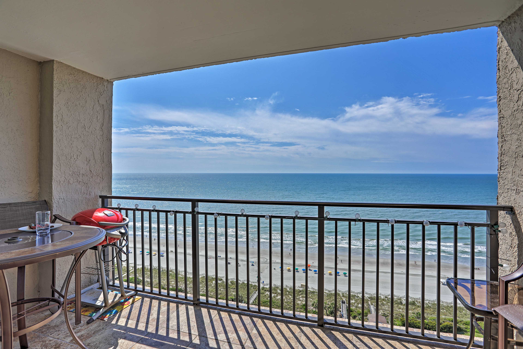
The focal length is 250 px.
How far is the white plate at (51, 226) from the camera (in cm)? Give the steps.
Edges: (18, 229), (62, 225)
Actual size ≈ 29.3 cm
Apparent size = √((62 - 18)² + (229 - 225)²) = 44 px
Distance = focal length · actual size / apparent size = 250 · 29.3 / 44 = 166.5 cm
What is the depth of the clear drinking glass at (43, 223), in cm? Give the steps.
Edges: (43, 210), (43, 235)
Actual size ≈ 15.5 cm
Apparent size = 235 - 210 = 25 px
Distance = focal length · actual size / apparent size = 250 · 15.5 / 25 = 155.0 cm
